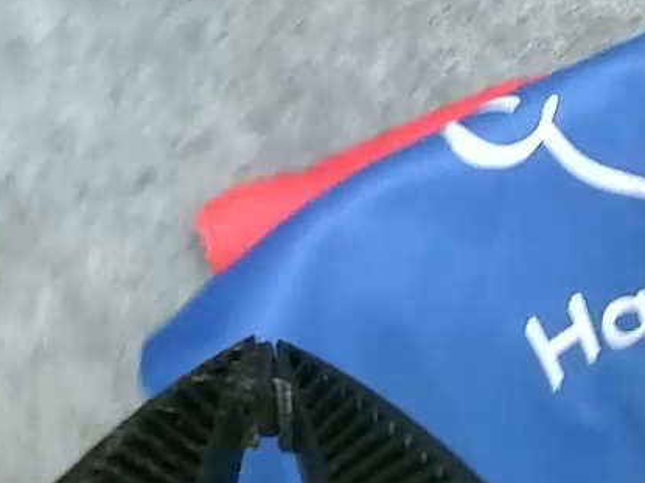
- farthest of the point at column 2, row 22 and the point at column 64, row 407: the point at column 64, row 407
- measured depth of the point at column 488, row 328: 7.0 inches
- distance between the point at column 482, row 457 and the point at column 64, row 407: 5.1 inches
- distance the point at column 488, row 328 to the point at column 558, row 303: 0.8 inches
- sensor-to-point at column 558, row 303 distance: 7.2 inches
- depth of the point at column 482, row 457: 7.4 inches
